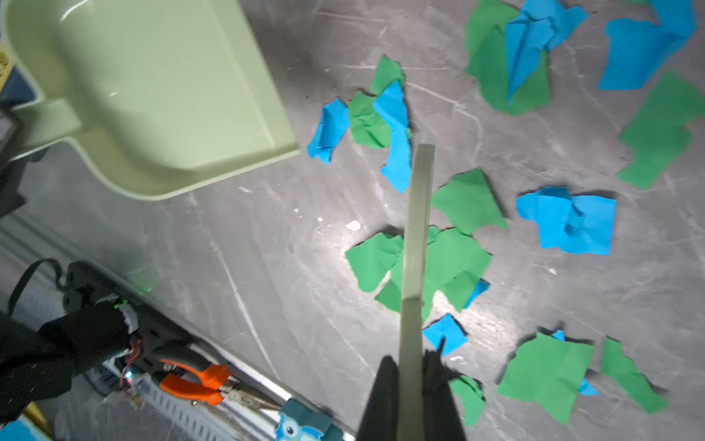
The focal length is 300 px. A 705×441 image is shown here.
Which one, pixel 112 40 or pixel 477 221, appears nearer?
pixel 112 40

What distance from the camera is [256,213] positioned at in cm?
34.0

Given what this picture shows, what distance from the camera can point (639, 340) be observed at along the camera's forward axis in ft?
0.685

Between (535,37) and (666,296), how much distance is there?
0.678ft

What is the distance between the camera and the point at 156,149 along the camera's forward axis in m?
0.222

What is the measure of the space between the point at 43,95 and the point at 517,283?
1.075 ft

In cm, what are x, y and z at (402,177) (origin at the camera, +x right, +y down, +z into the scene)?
(4.7, -3.6, 26.5)

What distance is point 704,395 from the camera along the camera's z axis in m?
0.196

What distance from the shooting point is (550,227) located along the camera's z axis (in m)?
0.214

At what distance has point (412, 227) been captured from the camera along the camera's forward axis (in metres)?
0.112

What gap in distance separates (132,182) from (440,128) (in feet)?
0.721

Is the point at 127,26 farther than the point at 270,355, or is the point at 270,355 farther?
the point at 270,355

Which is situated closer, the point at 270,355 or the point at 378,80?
the point at 378,80

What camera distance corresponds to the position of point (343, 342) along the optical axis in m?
0.323

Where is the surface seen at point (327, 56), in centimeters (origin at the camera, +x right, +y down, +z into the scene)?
(-2.1, -14.2, 27.6)

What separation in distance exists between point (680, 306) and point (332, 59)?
0.338 metres

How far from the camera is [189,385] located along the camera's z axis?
15.51 inches

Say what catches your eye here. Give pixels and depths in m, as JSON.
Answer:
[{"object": "pale green brush", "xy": [419, 218], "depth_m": 0.113}, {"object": "pale green dustpan", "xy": [152, 62], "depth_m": 0.201}]
